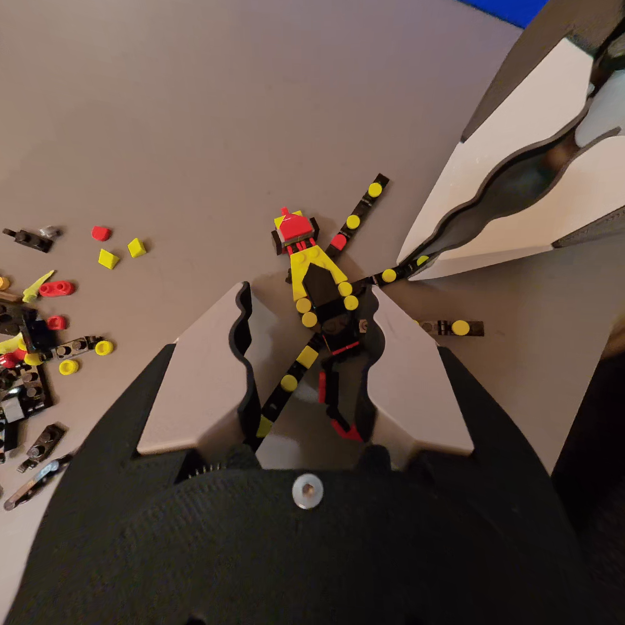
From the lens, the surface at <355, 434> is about 14.6 centimetres away.
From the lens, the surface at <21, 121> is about 16.1 centimetres away.
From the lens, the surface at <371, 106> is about 18.1 centimetres away.
